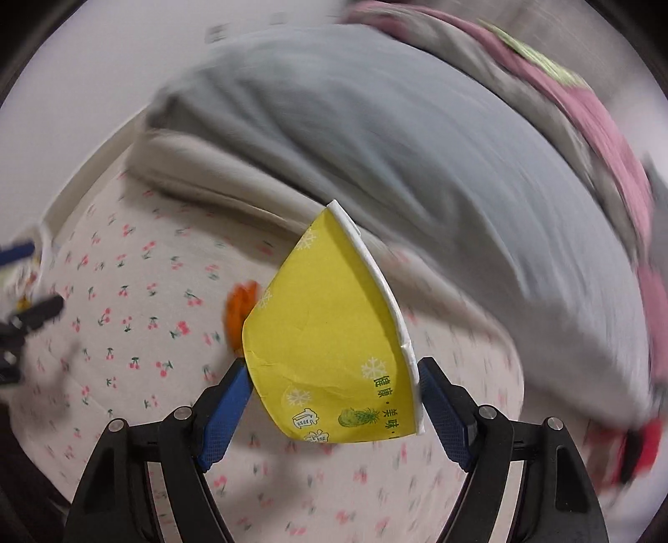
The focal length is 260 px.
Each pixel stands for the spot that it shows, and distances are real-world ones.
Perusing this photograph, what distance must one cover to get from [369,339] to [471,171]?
0.193m

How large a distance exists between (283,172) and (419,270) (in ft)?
0.439

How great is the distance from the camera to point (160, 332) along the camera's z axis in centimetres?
17.8

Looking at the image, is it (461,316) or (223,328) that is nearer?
(223,328)

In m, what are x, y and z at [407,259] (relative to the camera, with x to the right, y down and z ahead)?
(0.058, -0.028, 0.201)

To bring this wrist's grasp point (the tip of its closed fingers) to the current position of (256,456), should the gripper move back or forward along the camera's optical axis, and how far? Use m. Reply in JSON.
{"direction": "forward", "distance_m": 0.038}

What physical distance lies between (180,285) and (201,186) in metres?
0.087

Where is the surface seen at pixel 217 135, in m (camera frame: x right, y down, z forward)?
(-0.093, -0.124, 0.159)

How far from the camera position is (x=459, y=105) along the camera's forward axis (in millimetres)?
277

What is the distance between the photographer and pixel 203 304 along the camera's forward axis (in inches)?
7.70

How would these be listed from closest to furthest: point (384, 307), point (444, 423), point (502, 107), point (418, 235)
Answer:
point (444, 423)
point (384, 307)
point (418, 235)
point (502, 107)

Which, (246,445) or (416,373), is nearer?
(416,373)

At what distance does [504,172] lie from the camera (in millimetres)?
236

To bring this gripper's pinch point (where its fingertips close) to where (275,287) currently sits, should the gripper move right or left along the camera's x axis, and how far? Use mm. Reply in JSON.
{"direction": "left", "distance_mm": 27}

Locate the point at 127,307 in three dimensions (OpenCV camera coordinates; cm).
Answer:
(-18.5, 1.2, 17.4)

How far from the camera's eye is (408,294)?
0.245 meters

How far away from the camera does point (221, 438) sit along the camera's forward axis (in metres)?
0.069

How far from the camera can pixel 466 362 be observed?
9.36 inches

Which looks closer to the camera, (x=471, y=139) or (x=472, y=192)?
(x=472, y=192)

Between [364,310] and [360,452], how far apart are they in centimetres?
15.4

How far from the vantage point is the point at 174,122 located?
0.147m

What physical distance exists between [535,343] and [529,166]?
0.890 ft

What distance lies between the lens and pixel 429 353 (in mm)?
231

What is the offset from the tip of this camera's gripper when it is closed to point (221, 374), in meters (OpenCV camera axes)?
(-0.091, 0.027, 0.052)

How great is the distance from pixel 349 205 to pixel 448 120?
174mm

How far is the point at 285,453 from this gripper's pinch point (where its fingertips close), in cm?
10.8

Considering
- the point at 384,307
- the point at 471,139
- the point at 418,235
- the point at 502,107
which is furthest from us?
the point at 502,107
